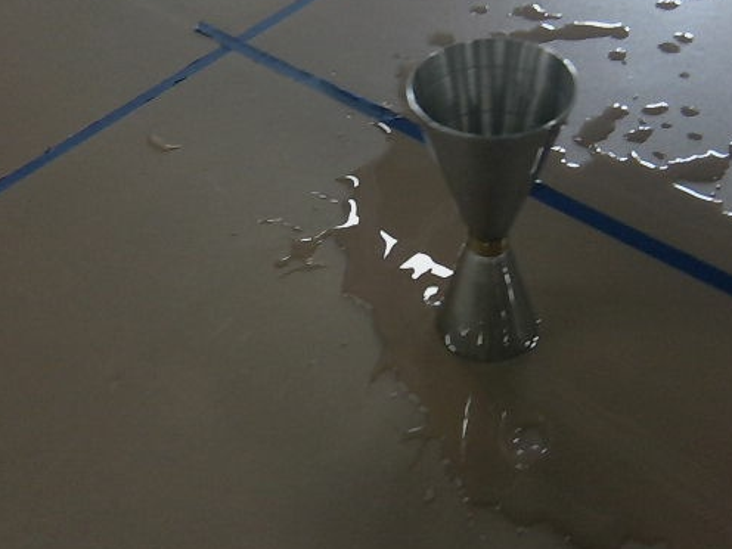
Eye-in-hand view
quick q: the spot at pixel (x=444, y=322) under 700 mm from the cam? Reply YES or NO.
YES
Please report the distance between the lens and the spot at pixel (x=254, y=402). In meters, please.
0.274 m from the camera.
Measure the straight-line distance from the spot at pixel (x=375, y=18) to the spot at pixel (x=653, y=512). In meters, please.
Estimated: 0.339 m.
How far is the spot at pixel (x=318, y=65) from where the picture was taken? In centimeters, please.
About 41.7 cm from the camera.
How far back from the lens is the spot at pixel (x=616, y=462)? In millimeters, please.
Depth: 241 mm.
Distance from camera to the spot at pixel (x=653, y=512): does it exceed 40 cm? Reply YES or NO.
NO
